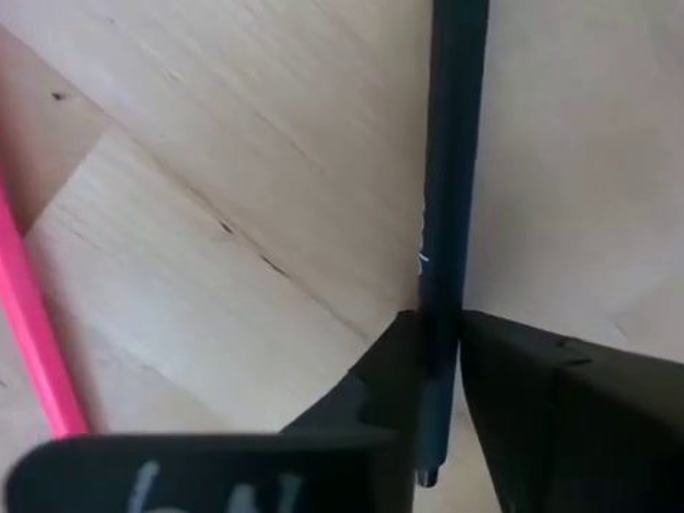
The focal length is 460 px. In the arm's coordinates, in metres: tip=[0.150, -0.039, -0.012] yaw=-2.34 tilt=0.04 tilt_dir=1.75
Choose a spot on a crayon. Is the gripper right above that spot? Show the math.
Crayon: pixel (2, 242)
Where the gripper would land: (445, 332)
Offset right in the picture ≈ -0.097 m
Offset up in the picture ≈ 0.023 m
Picture right, in the arm's axes = (cos(yaw), sin(yaw)) = (cos(-2.34), sin(-2.34)) = (-0.696, -0.718)
Picture up, in the arm's axes = (-sin(yaw), cos(yaw)) = (0.718, -0.696)
Move = offset right * picture right + offset up * picture up = -0.097 * (-0.696, -0.718) + 0.023 * (0.718, -0.696) = (0.084, 0.054) m
Goal = tip + move = (0.150, -0.039) + (0.084, 0.054) = (0.234, 0.015) m
Distance to move = sqrt(0.084^2 + 0.054^2) = 0.100 m
Lined up (within 0.02 m)? 0.100 >= 0.02, so no
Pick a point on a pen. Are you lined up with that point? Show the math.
Pen: pixel (451, 171)
Where the gripper would land: (445, 332)
Offset right in the picture ≈ -0.001 m
Offset up in the picture ≈ 0.040 m
Picture right, in the arm's axes = (cos(yaw), sin(yaw)) = (cos(-2.34), sin(-2.34)) = (-0.696, -0.718)
Picture up, in the arm's axes = (-sin(yaw), cos(yaw)) = (0.718, -0.696)
Move = offset right * picture right + offset up * picture up = -0.001 * (-0.696, -0.718) + 0.040 * (0.718, -0.696) = (0.029, -0.027) m
Goal = tip + move = (0.150, -0.039) + (0.029, -0.027) = (0.179, -0.066) m
Distance to move = sqrt(0.029^2 + (-0.027)^2) = 0.040 m
Lined up (within 0.02 m)? 0.040 >= 0.02, so no
